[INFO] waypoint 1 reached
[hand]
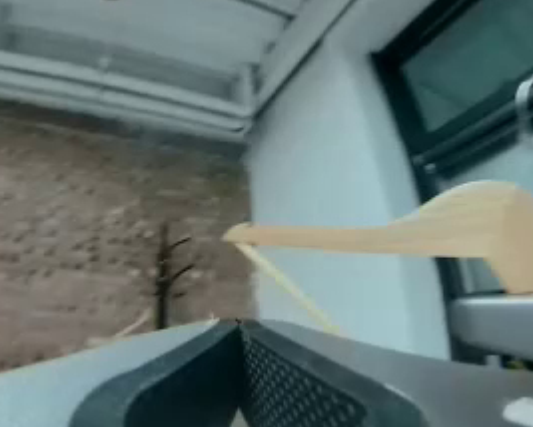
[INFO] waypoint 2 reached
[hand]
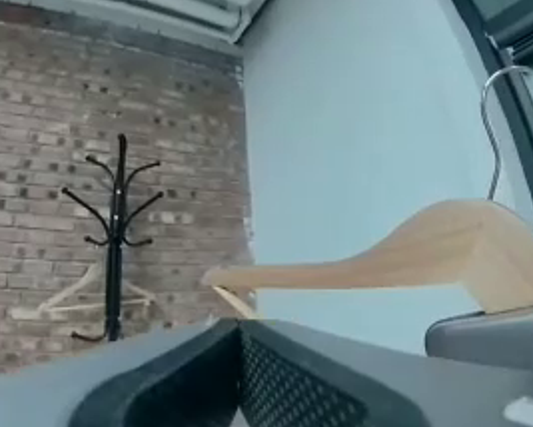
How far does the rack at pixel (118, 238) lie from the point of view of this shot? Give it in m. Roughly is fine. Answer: 0.9 m
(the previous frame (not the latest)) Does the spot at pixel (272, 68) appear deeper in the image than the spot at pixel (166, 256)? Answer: yes
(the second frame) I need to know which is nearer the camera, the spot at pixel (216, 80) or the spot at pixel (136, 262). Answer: the spot at pixel (136, 262)
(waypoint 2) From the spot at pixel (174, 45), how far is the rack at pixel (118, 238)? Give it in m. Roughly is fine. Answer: 1.1 m
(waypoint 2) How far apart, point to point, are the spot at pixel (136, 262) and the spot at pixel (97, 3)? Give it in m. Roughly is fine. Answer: 1.2 m
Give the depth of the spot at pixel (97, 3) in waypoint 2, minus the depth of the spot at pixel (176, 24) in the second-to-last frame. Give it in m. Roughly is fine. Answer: -0.5 m
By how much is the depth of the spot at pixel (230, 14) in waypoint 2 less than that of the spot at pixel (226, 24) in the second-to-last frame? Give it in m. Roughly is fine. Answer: 0.3 m
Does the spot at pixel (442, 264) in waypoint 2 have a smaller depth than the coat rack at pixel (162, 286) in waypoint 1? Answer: yes
